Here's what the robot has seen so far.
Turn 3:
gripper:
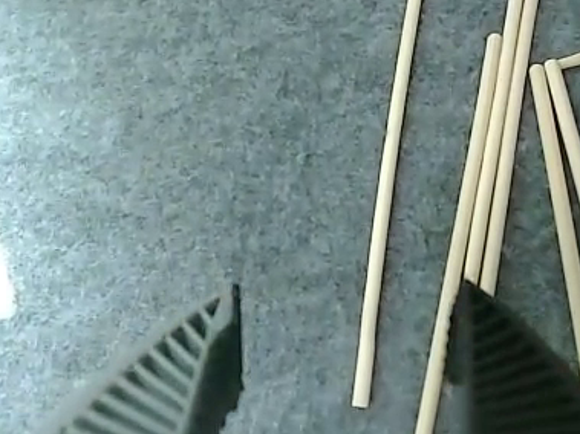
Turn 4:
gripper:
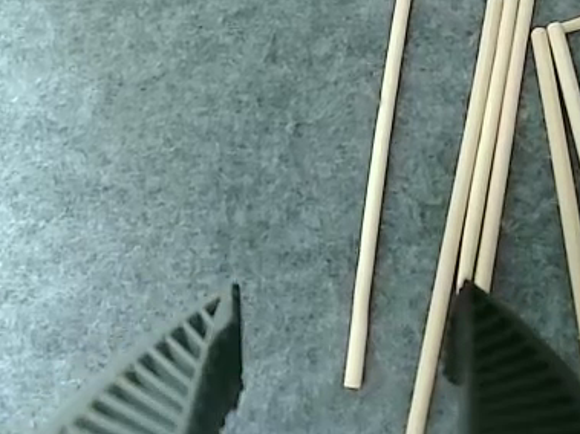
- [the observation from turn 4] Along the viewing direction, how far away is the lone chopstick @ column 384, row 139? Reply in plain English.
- The lone chopstick @ column 384, row 139 sits 25.3 centimeters from the camera.
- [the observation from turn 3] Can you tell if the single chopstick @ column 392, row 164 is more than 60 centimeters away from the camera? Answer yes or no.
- no
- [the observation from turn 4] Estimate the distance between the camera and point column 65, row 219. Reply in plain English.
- The depth at point column 65, row 219 is 27.2 centimeters.
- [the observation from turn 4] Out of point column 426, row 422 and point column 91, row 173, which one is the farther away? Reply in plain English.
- Between point column 426, row 422 and point column 91, row 173, the more distant from the lens is point column 91, row 173.
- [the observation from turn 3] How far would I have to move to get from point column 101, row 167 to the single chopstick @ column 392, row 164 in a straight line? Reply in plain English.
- The vector from point column 101, row 167 to the single chopstick @ column 392, row 164 has a length of 12.3 centimeters.
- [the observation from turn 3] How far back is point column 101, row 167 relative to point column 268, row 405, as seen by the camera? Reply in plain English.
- The difference in camera distance, point column 101, row 167 minus point column 268, row 405, is 4.1 centimeters.
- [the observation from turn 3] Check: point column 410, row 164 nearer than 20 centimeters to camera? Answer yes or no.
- no
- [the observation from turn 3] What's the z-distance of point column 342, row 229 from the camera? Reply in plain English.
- Measured from the camera, point column 342, row 229 is 26.7 centimeters away.
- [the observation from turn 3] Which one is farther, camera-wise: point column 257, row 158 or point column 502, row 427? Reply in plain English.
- Between point column 257, row 158 and point column 502, row 427, the object deeper in the scene is point column 257, row 158.
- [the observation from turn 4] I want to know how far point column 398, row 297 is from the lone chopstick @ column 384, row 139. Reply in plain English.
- Measured in 3D, the distance from point column 398, row 297 to the lone chopstick @ column 384, row 139 is 5.8 centimeters.
